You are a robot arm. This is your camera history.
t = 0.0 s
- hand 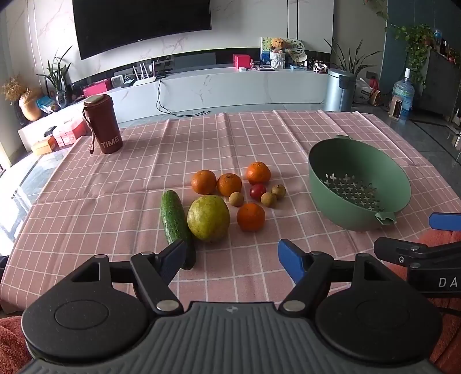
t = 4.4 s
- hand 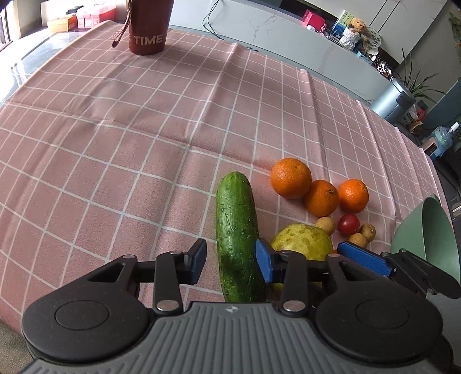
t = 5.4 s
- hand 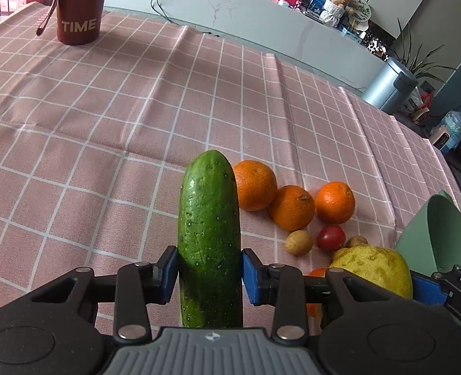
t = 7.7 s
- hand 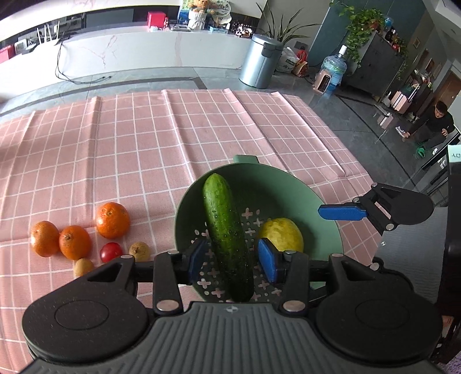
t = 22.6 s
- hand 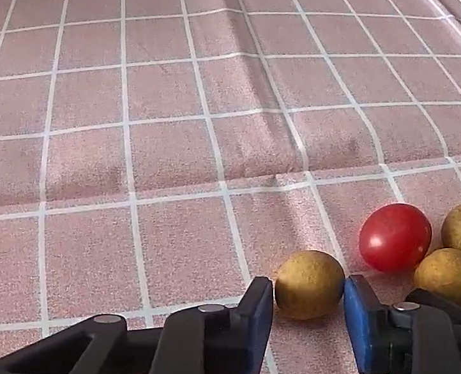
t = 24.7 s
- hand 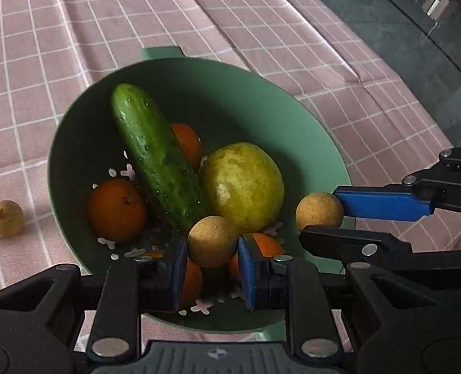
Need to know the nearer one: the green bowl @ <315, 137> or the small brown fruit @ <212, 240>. The small brown fruit.
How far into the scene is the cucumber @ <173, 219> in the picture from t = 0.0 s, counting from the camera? 0.304 m.
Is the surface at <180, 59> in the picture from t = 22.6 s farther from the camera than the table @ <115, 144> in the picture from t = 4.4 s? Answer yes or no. Yes.
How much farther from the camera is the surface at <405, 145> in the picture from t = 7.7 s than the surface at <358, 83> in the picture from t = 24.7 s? 1.528 m.
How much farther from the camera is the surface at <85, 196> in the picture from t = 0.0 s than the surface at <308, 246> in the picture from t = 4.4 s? 0.242 m.
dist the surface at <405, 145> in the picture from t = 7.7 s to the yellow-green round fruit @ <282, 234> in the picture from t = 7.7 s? 2.785 m.
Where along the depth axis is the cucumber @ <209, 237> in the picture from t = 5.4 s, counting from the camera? 0.122 m.
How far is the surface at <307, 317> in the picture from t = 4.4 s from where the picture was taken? 0.056 m.
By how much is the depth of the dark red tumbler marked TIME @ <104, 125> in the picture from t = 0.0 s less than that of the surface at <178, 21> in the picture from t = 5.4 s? 0.876 m.
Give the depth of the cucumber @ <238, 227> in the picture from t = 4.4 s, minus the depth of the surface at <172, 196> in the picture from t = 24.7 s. -0.048 m.
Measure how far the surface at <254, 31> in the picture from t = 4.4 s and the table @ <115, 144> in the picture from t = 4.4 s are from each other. 1.500 m.
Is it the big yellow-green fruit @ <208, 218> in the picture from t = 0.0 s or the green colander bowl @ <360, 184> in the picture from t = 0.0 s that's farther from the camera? The green colander bowl.
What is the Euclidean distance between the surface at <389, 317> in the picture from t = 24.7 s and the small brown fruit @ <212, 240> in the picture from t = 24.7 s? 0.087 m.
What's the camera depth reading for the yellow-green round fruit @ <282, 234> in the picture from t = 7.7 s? 0.242 m.
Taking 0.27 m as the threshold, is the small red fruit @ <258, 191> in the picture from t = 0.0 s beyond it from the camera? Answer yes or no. Yes.
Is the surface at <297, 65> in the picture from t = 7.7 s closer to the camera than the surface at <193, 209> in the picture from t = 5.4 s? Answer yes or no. No.
